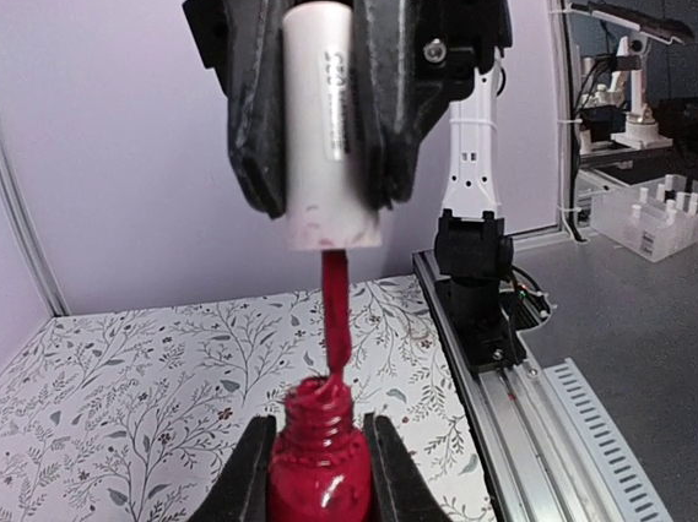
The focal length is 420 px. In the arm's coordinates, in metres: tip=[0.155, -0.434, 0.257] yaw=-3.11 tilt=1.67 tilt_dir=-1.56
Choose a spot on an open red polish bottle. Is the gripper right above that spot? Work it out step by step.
Open red polish bottle: at (319, 473)
Going straight down, the gripper lands at: (318, 433)
Error right in the image: about 0.003 m
Error up in the image: about -0.025 m
Image right, in the arm's axes = (cos(yaw), sin(yaw)) = (cos(-3.11), sin(-3.11)) = (-1.000, -0.032)
Image up, in the arm's axes = (-sin(yaw), cos(yaw)) = (0.032, -1.000)
Move = error right * image right + error up * image up = 0.003 * (-1.000, -0.032) + (-0.025) * (0.032, -1.000) = (-0.004, 0.025) m
Target = tip + move = (0.155, -0.434) + (-0.004, 0.025) = (0.151, -0.409) m
Distance to move = sqrt((-0.004)^2 + 0.025^2) = 0.025 m
Lined up (within 0.02 m)? 0.025 >= 0.02, so no
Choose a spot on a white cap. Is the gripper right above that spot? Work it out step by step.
White cap: at (328, 118)
Going straight down, the gripper lands at: (318, 433)
Error right in the image: about 0.015 m
Error up in the image: about -0.003 m
Image right, in the arm's axes = (cos(yaw), sin(yaw)) = (cos(-3.11), sin(-3.11)) = (-1.000, -0.032)
Image up, in the arm's axes = (-sin(yaw), cos(yaw)) = (0.032, -1.000)
Move = error right * image right + error up * image up = 0.015 * (-1.000, -0.032) + (-0.003) * (0.032, -1.000) = (-0.015, 0.003) m
Target = tip + move = (0.155, -0.434) + (-0.015, 0.003) = (0.140, -0.431) m
Distance to move = sqrt((-0.015)^2 + 0.003^2) = 0.015 m
Lined up (within 0.02 m)? 0.015 < 0.02, so yes
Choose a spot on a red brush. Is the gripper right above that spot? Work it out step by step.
Red brush: at (334, 303)
Going straight down, the gripper lands at: (318, 433)
Error right in the image: about 0.011 m
Error up in the image: about -0.009 m, ignoring height (the point only appears above the landing spot because of the viewpoint)
Image right, in the arm's axes = (cos(yaw), sin(yaw)) = (cos(-3.11), sin(-3.11)) = (-1.000, -0.032)
Image up, in the arm's axes = (-sin(yaw), cos(yaw)) = (0.032, -1.000)
Move = error right * image right + error up * image up = 0.011 * (-1.000, -0.032) + (-0.009) * (0.032, -1.000) = (-0.011, 0.009) m
Target = tip + move = (0.155, -0.434) + (-0.011, 0.009) = (0.144, -0.425) m
Distance to move = sqrt((-0.011)^2 + 0.009^2) = 0.014 m
Lined up (within 0.02 m)? 0.014 < 0.02, so yes
